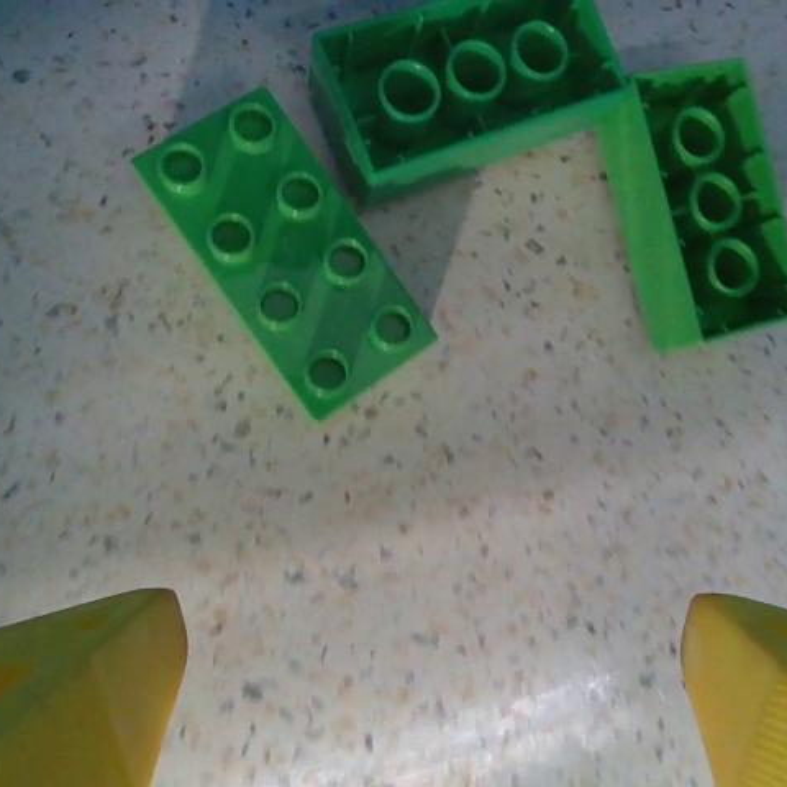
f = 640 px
Operator: Tell me the width of the green lego at 238,181 in the real world. (Unit: millimetres)
Robot: 31 mm
Operator: To pick up the green brick at 682,140, how wide is it across? (Unit: millimetres)
Robot: 37 mm
Operator: whats closer to the camera the green brick at 682,140 or the green lego at 238,181
Robot: the green lego
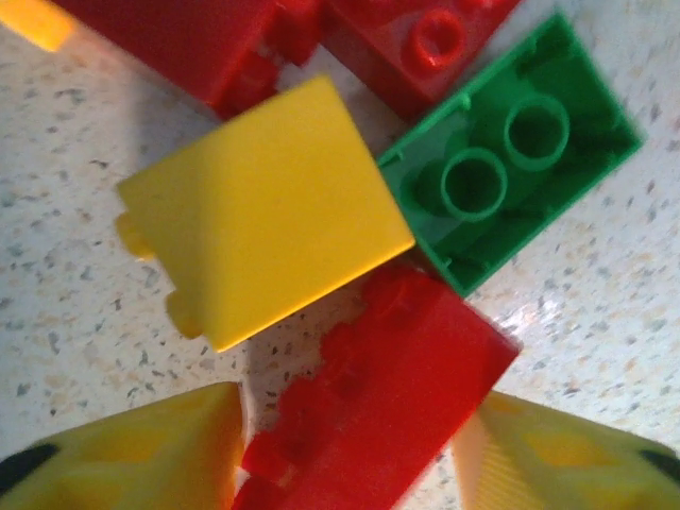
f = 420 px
Operator: Tell me the width of the yellow lego at 272,211 in the real world. (Unit: millimetres)
Robot: 37 mm
